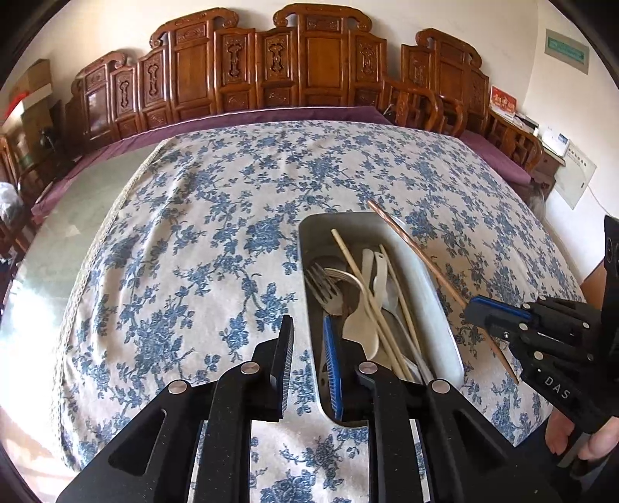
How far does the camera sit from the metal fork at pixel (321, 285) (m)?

Roughly 0.245m.

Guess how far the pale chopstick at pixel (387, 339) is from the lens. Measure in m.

Somewhere near 0.210m.

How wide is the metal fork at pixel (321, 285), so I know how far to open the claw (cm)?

Around 2.6cm, I'd say.

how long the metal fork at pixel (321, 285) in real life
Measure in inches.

It measures roughly 2.2in.

